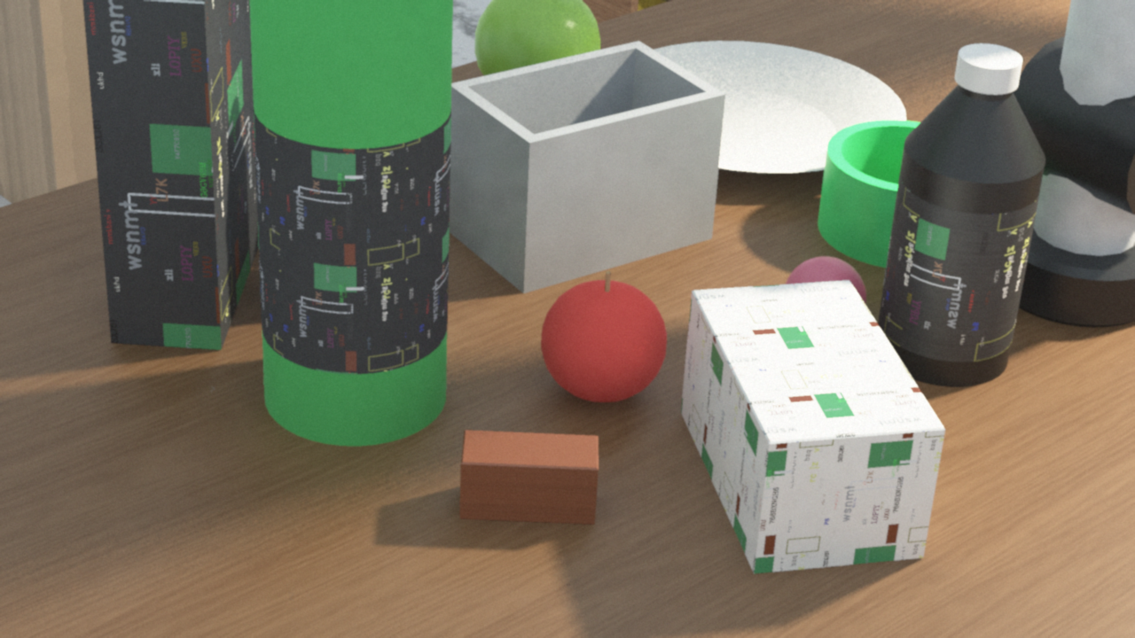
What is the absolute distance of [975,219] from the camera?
0.969 meters

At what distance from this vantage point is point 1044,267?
1.063 metres

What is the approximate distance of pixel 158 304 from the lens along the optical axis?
39.49 inches

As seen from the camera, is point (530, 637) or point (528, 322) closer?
point (530, 637)

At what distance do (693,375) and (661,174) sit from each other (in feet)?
0.568

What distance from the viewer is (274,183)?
89.4 cm

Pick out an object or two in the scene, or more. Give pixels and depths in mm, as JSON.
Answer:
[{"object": "bin", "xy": [583, 169], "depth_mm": 1061}, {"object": "bottle", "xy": [963, 227], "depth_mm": 972}]

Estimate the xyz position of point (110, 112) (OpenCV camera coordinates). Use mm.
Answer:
(-214, -97, 950)

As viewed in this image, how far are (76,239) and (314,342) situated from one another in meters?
0.244

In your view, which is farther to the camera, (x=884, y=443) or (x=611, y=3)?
(x=611, y=3)

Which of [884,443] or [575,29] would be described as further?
[575,29]

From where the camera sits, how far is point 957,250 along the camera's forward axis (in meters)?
0.979

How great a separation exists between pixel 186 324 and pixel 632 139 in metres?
0.252

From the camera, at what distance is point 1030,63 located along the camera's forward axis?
3.467ft

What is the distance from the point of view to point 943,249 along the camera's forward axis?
98.1cm

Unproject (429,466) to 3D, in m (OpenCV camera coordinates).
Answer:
(-0.064, 0.068, 0.939)

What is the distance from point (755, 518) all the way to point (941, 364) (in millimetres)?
187

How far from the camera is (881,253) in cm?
111.7
